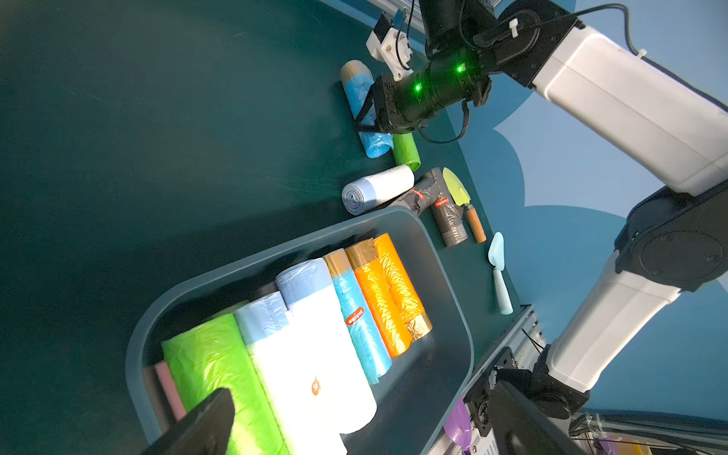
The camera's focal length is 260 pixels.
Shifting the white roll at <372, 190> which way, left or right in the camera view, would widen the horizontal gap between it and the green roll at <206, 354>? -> Right
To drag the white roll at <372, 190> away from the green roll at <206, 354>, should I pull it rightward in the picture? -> Yes
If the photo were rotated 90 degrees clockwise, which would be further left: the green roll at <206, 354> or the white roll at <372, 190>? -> The green roll
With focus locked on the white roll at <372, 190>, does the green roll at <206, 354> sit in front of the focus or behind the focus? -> In front of the focus
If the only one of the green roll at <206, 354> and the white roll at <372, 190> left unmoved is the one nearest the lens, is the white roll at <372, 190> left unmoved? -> No
